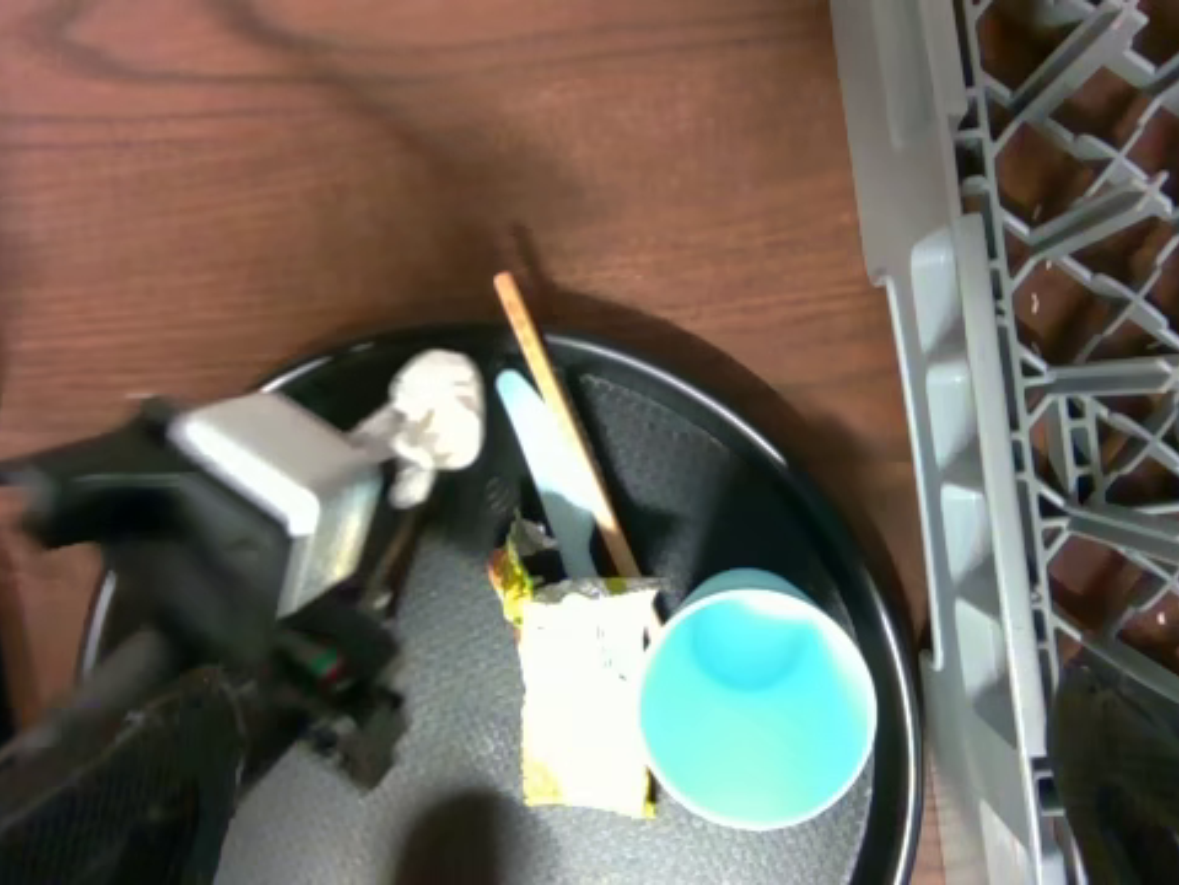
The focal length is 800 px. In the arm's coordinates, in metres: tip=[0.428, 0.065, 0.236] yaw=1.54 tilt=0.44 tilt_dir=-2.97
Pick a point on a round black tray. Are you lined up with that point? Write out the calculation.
Round black tray: pixel (718, 507)
Going straight down, the gripper lands at: (700, 524)
Gap right in the image ≈ 0.008 m
Gap up in the image ≈ 0.007 m
Image right, in the arm's axes = (cos(yaw), sin(yaw)) = (cos(1.54), sin(1.54)) = (0.031, 1.000)
Image up, in the arm's axes = (-sin(yaw), cos(yaw)) = (-1.000, 0.031)
Move = gap right · image right + gap up · image up = 0.008 · (0.031, 1.000) + 0.007 · (-1.000, 0.031) = (-0.007, 0.008) m
Target = tip + move = (0.428, 0.065) + (-0.007, 0.008) = (0.421, 0.073) m
Length of the move = √((-0.007)² + 0.008²) = 0.011 m
Lined up (within 0.02 m)? 0.011 < 0.02, so yes
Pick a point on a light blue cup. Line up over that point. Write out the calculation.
Light blue cup: pixel (757, 689)
Going straight down, the gripper lands at: (700, 524)
Gap right in the image ≈ 0.023 m
Gap up in the image ≈ -0.064 m
Image right, in the arm's axes = (cos(yaw), sin(yaw)) = (cos(1.54), sin(1.54)) = (0.031, 1.000)
Image up, in the arm's axes = (-sin(yaw), cos(yaw)) = (-1.000, 0.031)
Move = gap right · image right + gap up · image up = 0.023 · (0.031, 1.000) + (-0.064) · (-1.000, 0.031) = (0.065, 0.021) m
Target = tip + move = (0.428, 0.065) + (0.065, 0.021) = (0.493, 0.086) m
Length of the move = √(0.065² + 0.021²) = 0.068 m
Already lined up (within 0.02 m)? 0.068 ≥ 0.02, so no
